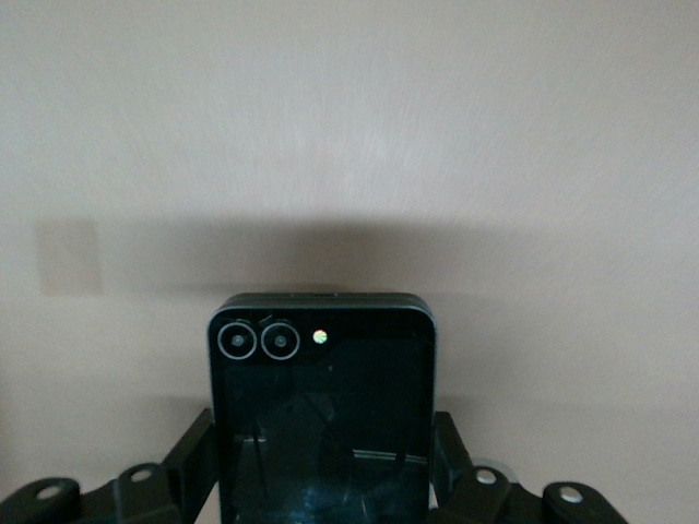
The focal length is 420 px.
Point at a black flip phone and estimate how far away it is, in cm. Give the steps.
Position in the image: (323, 377)
Endpoints: (214, 408), (433, 408)
Apparent size = 433 - 214 = 219 px
Actual size ~ 6.9 cm
Depth = focal length * actual size / apparent size = 420 * 6.9 / 219 = 13.2 cm
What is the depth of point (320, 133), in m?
0.15
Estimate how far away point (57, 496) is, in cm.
10.2
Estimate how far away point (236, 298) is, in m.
0.14
